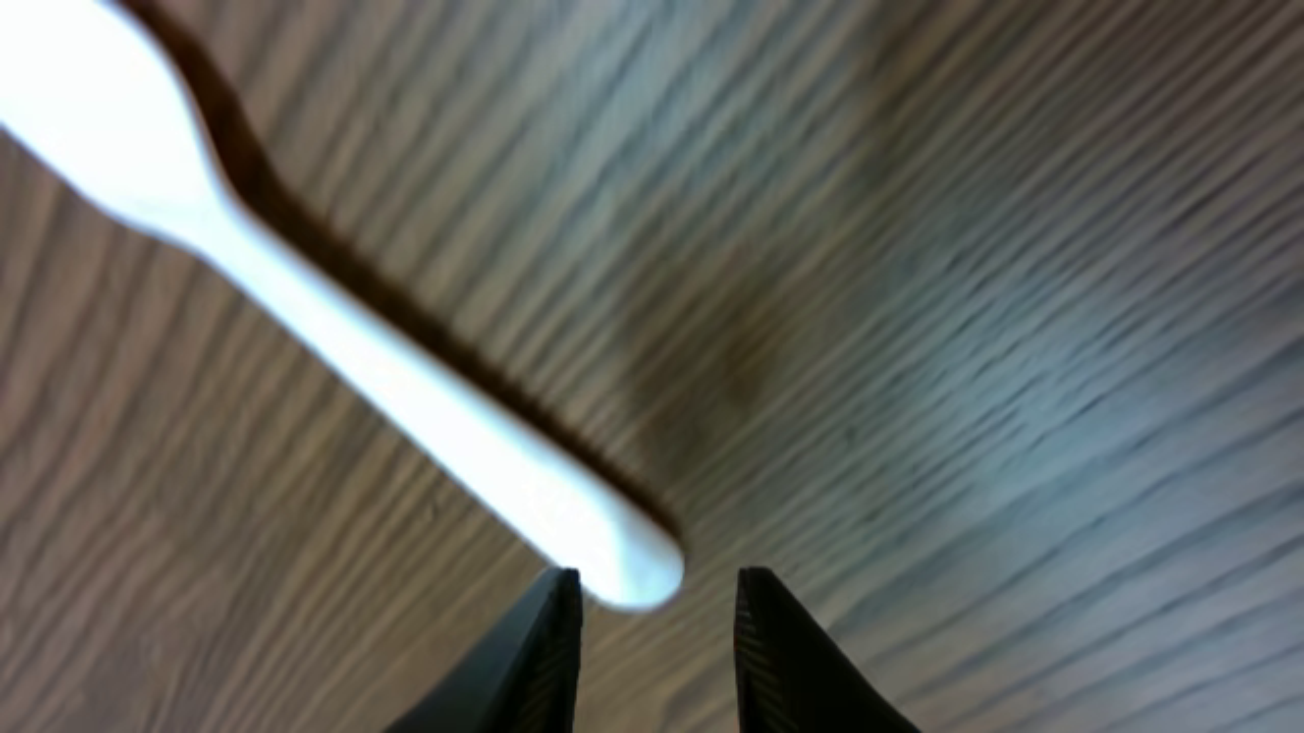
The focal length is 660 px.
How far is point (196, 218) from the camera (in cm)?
11.4
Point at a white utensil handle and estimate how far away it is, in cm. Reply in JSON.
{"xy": [551, 497], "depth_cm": 12.7}
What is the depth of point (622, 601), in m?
0.137
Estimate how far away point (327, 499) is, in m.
0.146
